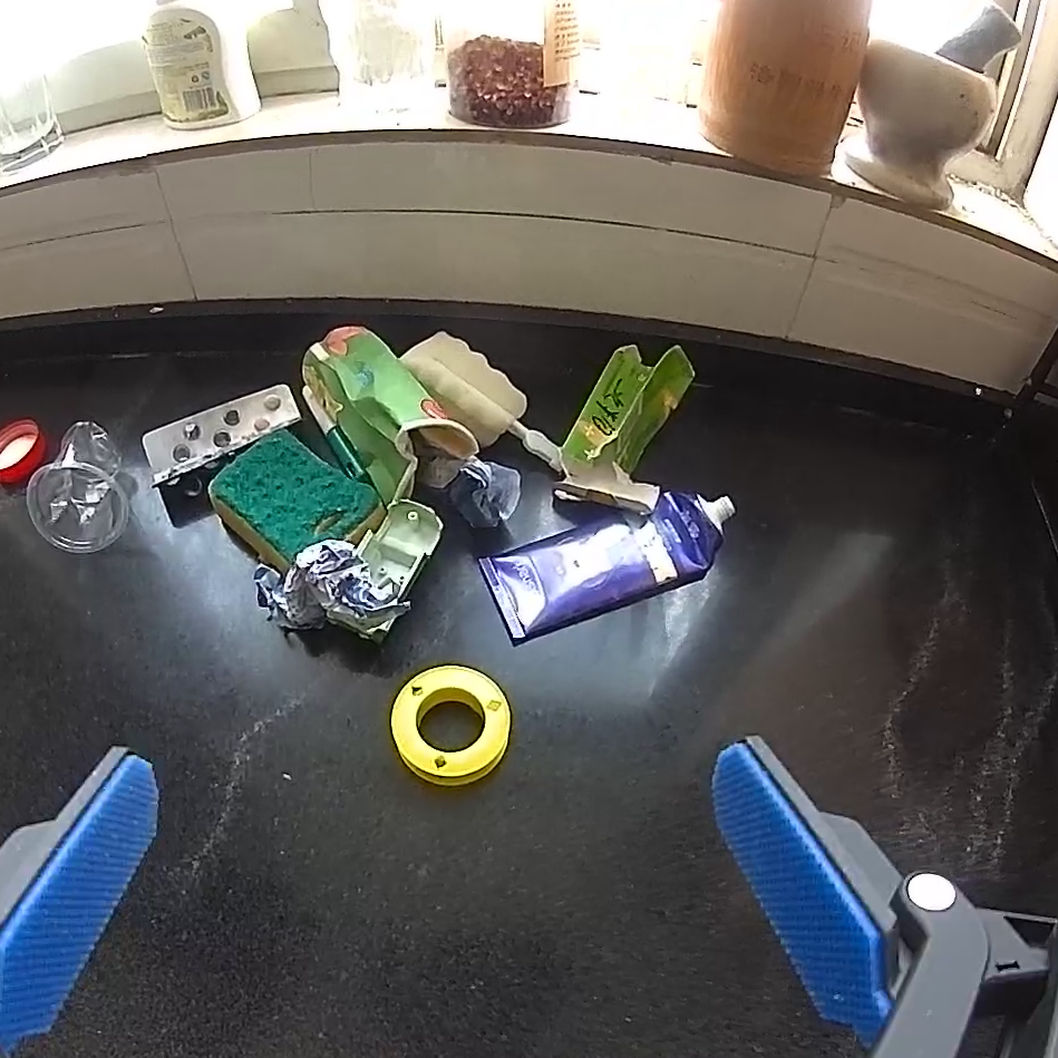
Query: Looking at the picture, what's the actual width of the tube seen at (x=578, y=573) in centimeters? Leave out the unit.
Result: 4.9
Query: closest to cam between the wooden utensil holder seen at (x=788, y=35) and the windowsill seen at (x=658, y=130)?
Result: wooden utensil holder
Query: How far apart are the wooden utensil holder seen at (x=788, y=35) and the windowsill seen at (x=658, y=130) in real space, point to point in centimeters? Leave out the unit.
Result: 11.3
